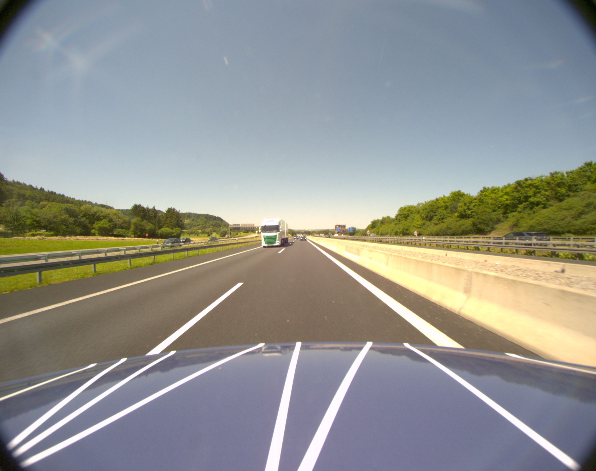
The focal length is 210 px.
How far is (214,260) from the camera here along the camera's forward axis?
14.9 metres

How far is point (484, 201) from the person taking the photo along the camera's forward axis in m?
50.6

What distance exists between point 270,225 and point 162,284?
20519 mm

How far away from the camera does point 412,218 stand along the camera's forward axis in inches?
3131

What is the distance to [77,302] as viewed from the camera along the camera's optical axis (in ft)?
19.2

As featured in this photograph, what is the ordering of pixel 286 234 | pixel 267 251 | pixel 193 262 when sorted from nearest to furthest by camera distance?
pixel 193 262 < pixel 267 251 < pixel 286 234

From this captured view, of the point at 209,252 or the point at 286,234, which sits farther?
the point at 286,234

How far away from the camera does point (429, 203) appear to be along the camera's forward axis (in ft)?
232

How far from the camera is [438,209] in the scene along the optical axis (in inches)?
2645

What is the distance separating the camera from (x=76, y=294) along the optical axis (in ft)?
21.8

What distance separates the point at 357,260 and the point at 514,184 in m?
66.9

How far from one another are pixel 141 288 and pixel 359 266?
28.8 feet

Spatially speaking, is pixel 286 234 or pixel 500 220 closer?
pixel 286 234

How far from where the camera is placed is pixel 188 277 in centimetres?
895

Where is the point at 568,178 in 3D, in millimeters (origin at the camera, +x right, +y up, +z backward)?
(45384, 9994, -35313)

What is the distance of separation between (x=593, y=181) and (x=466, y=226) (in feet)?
61.9

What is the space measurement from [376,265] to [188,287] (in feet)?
22.6

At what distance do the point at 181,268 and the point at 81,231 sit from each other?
8456cm

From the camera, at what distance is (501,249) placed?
21.4m

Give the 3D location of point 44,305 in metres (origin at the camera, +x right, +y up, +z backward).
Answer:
(-6.90, -1.83, -5.68)

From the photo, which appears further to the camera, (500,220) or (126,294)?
(500,220)

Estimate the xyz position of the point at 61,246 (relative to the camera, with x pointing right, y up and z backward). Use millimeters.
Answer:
(-37066, -1344, -32691)

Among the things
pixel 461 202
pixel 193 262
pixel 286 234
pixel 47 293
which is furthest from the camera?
pixel 461 202
